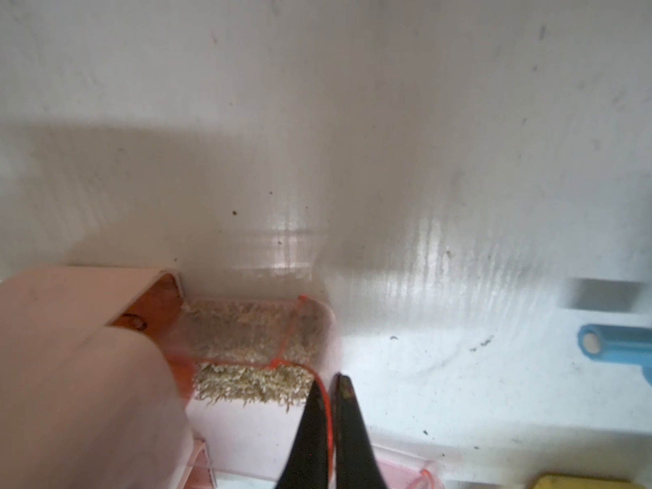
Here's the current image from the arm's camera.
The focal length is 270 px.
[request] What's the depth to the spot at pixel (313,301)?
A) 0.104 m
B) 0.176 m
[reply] A
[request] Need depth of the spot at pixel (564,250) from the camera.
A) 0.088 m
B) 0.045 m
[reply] A
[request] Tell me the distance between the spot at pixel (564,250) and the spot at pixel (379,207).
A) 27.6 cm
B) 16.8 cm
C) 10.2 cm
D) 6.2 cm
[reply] D
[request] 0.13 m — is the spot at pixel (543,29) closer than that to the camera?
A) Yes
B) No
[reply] A
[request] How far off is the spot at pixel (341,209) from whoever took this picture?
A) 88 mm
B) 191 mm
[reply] A
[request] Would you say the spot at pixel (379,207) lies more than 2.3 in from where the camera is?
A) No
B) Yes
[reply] B
